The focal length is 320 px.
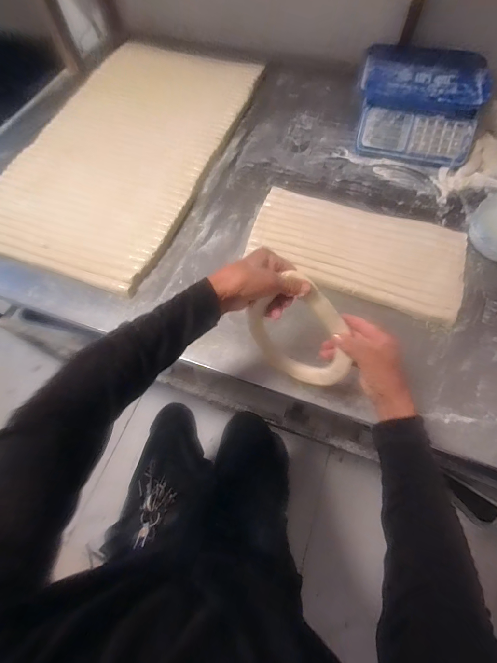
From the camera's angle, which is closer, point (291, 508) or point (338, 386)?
point (338, 386)

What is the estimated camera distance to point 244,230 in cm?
75.7

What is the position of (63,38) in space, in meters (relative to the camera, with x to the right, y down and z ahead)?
(-0.606, -0.959, 1.060)

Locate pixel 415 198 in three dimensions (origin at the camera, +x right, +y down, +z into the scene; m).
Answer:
(0.408, -0.325, 0.792)

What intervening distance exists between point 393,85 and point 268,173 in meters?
0.393

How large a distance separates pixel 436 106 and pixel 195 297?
860mm

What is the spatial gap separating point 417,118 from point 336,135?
0.203 metres

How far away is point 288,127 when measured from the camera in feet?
3.099

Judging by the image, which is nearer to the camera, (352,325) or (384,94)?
(352,325)

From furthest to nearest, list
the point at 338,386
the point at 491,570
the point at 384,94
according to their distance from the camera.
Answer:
the point at 491,570 > the point at 384,94 > the point at 338,386

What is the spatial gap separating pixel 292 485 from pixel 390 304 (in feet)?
2.993

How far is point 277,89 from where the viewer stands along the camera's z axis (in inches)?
41.23

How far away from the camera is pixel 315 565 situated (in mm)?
1143

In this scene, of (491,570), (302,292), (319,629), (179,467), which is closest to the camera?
(302,292)

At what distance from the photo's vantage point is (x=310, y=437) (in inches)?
34.85

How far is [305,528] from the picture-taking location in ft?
3.944

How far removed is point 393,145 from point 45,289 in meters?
0.906

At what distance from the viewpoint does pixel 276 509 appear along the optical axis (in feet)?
2.121

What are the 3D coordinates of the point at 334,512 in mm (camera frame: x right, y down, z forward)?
(322, 677, 1208)

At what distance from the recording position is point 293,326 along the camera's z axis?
0.641m

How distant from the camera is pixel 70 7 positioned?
119.2 cm

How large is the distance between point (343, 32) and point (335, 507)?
5.252 feet

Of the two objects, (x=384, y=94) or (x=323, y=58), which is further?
(x=323, y=58)
